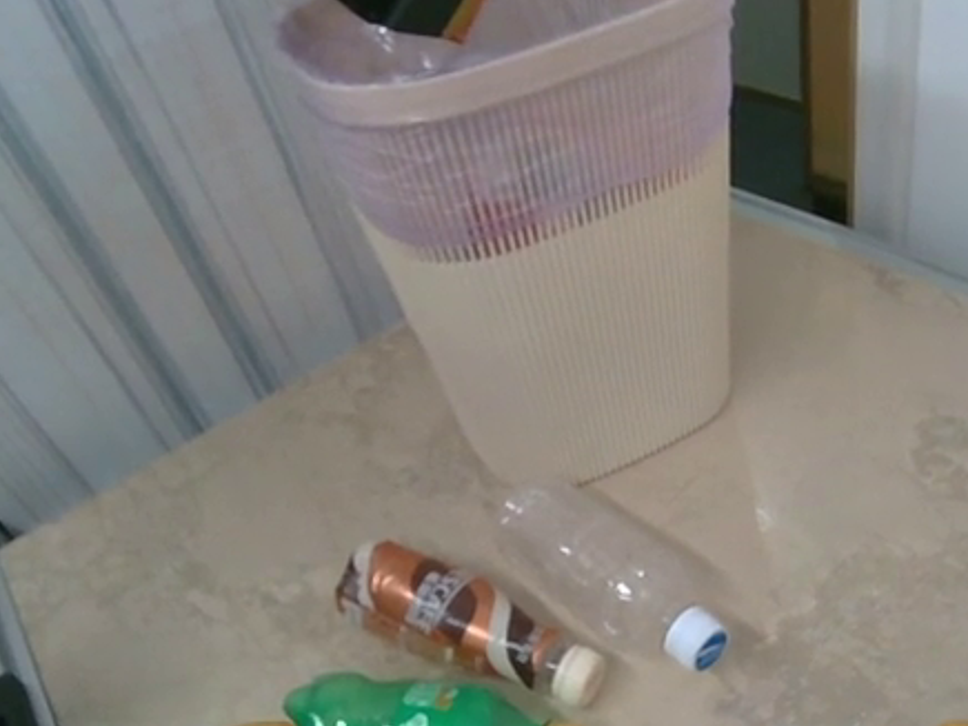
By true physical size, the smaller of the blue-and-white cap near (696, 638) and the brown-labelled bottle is the blue-and-white cap.
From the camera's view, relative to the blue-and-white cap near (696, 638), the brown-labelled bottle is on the left.
